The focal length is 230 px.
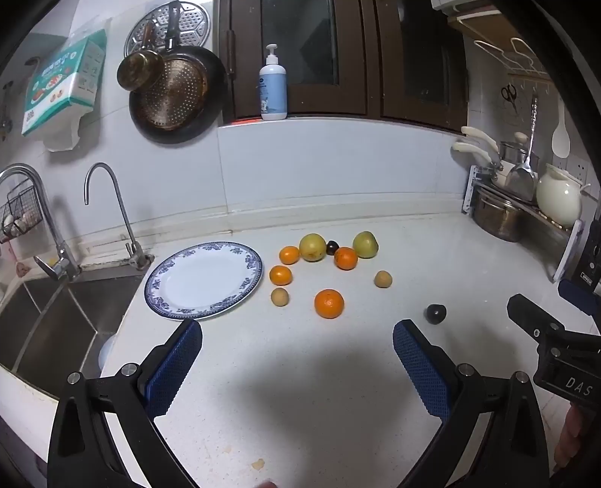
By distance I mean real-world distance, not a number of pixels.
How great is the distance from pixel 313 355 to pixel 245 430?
119 mm

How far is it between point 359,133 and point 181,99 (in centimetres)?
39.5

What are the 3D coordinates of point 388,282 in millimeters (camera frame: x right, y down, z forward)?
(138, 59, 343)

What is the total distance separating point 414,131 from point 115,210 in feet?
2.630

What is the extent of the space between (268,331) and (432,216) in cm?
56.1

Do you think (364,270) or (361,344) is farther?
(364,270)

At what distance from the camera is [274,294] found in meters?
0.322

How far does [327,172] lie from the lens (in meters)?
0.524

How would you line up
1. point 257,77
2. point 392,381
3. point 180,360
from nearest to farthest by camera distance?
point 180,360, point 392,381, point 257,77

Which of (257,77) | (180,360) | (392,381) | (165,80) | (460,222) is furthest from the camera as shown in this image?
(460,222)

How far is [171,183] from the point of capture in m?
0.467

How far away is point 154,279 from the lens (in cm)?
36.4

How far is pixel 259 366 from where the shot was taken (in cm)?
23.8

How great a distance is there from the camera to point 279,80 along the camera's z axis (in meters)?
0.405

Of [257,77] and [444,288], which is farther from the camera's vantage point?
[257,77]

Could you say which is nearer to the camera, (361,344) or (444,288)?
(361,344)

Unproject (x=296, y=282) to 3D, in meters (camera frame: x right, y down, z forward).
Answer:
(-0.006, 0.063, 0.372)

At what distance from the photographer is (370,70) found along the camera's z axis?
46.3 cm

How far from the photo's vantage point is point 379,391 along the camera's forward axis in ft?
0.663

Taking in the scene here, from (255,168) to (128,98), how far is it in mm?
364

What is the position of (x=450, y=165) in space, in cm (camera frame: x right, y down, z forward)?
(44.9, -24.0, 56.1)

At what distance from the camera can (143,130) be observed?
14.60 inches

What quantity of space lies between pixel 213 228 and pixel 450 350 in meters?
0.532
